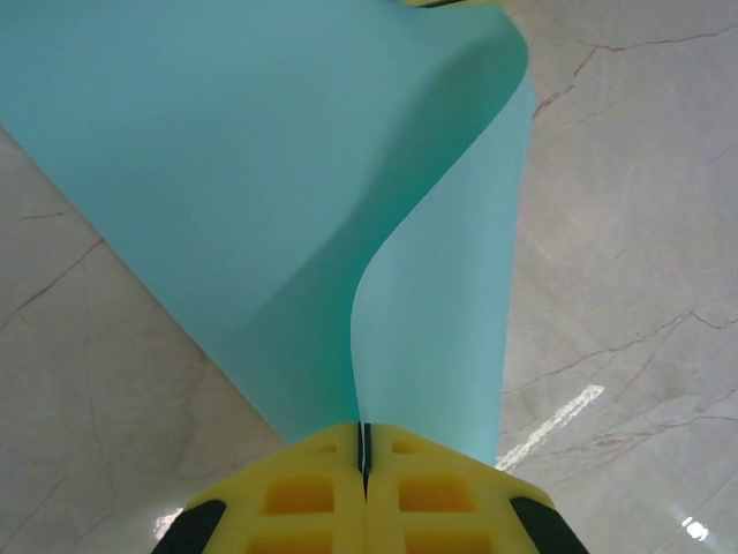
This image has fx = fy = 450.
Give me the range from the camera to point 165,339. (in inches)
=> around 3.5 inches
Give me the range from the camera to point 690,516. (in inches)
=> around 6.2 inches
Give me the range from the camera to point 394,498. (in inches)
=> around 2.5 inches
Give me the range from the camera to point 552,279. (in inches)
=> around 4.7 inches
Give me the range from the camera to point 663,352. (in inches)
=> around 5.5 inches
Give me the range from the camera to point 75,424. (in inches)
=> around 3.4 inches
